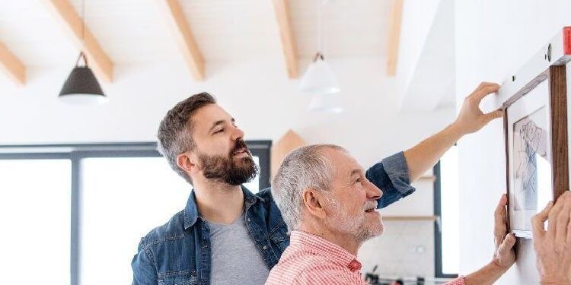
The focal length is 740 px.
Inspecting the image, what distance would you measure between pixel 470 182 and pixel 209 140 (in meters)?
0.84

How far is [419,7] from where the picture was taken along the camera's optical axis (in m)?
4.96

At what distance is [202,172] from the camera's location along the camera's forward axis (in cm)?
230

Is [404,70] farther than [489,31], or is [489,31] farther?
[404,70]

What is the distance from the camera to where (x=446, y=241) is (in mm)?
8188

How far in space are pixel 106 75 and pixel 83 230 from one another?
1.75 m

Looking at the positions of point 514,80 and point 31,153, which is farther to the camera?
point 31,153

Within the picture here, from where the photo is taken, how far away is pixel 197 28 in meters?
7.43

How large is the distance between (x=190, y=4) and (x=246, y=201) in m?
4.94

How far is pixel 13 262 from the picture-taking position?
8.37 metres

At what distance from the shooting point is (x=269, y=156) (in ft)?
25.8

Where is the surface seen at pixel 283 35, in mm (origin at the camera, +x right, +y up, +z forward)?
(-18, 1014, 6984)

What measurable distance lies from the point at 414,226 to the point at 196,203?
5.79 metres

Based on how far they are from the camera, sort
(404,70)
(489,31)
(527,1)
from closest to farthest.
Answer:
1. (527,1)
2. (489,31)
3. (404,70)

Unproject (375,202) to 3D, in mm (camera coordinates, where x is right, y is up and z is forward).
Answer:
(228, -152, 1866)

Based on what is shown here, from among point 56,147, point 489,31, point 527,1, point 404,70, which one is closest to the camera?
point 527,1

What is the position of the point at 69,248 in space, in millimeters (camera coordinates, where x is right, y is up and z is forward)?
(-2387, -1179, 8180)

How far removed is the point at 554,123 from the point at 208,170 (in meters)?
1.18

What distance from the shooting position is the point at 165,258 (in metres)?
2.29

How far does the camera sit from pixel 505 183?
1.79m

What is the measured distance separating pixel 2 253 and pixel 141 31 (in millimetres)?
3079

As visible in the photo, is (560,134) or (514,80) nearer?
(560,134)

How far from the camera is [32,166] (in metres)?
8.29
